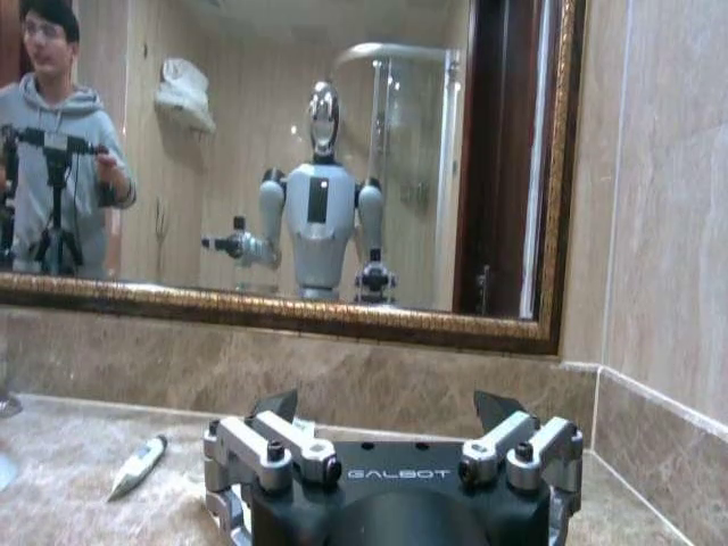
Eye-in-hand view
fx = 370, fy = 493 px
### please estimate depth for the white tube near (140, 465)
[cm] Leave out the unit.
50

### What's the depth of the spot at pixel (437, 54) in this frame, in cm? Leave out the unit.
250

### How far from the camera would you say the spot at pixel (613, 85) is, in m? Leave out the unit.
0.69

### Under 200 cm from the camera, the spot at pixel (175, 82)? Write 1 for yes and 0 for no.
0

